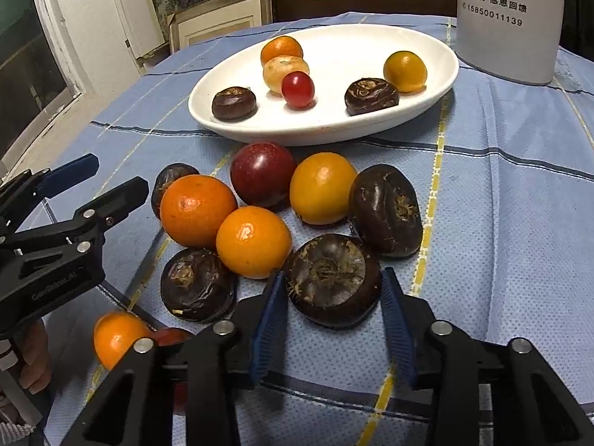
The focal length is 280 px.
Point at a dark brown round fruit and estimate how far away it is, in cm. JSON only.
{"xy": [335, 287], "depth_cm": 11.0}
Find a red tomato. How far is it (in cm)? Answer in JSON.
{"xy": [298, 86], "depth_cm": 20.8}
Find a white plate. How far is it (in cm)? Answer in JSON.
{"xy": [340, 53], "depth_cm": 30.3}
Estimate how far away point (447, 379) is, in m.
0.056
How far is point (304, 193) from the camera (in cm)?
13.9
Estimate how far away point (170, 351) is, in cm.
6.8
